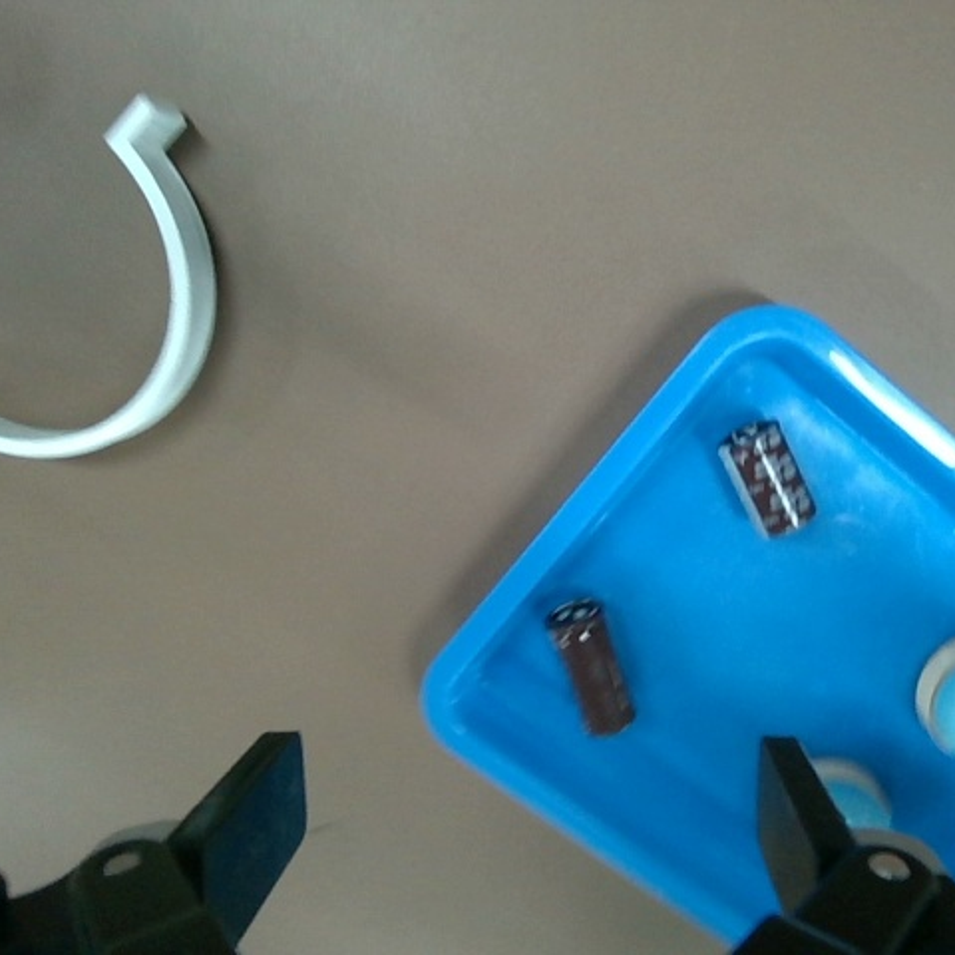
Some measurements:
If you edit the photo so the electrolytic capacitor at x=757, y=456 and the brown capacitor at x=579, y=627 trade places, would the brown capacitor at x=579, y=627 then be on the left or right of the electrolytic capacitor at x=757, y=456?
=> right
Does the electrolytic capacitor at x=757, y=456 fall inside the left half of the frame?
=> no
